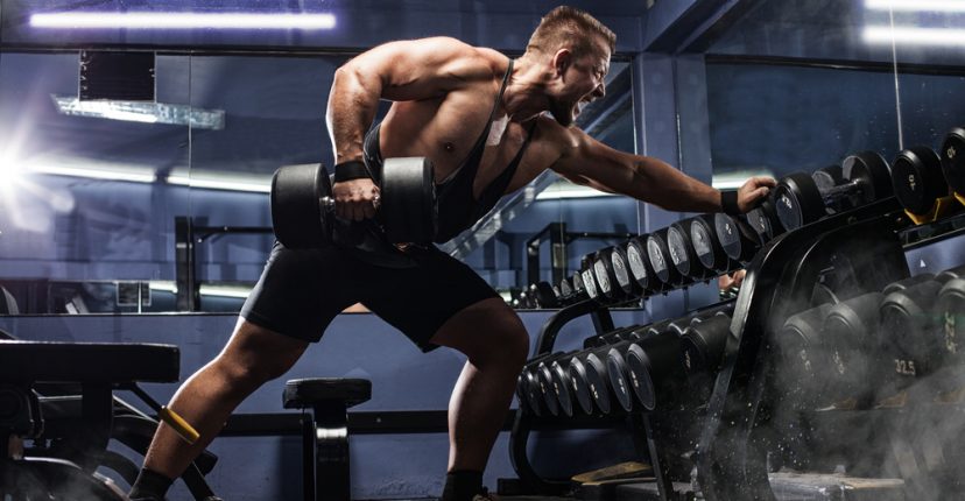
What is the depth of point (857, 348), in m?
2.07
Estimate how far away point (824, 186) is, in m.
2.60
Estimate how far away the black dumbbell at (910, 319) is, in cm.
194.7
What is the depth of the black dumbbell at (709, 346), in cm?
270.5
